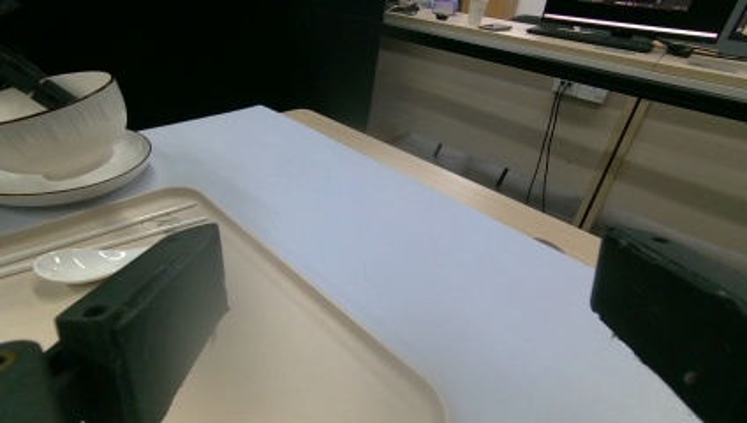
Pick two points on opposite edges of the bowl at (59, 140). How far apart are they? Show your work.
True size ≈ 9.6 cm
Edges: (63, 74), (63, 178)
Size in pixels = 178 − 74 = 104 px
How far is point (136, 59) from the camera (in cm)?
79.0
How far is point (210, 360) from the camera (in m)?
0.260
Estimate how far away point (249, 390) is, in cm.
24.5
